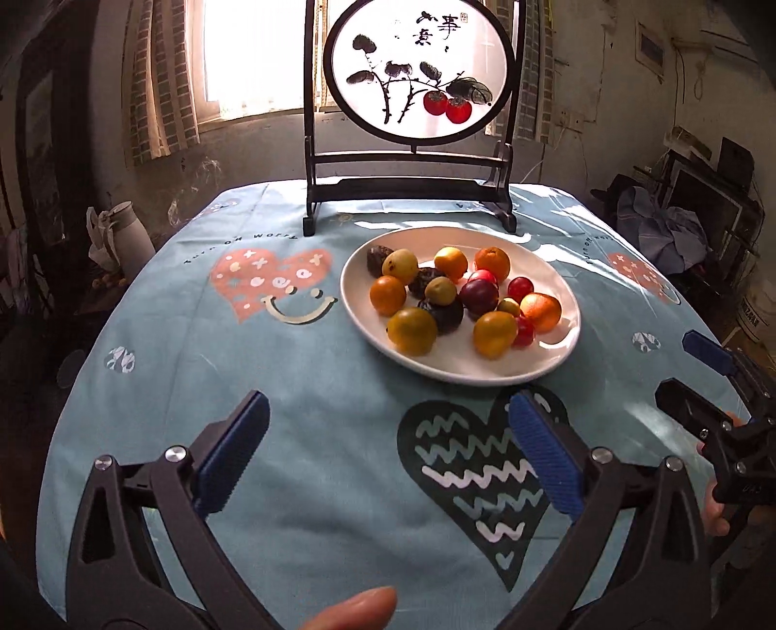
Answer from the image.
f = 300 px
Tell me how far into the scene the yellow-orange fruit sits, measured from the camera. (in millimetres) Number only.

296

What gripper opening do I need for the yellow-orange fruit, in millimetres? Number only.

35

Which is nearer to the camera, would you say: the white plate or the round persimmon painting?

white plate

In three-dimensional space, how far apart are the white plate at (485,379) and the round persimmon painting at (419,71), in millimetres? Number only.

445

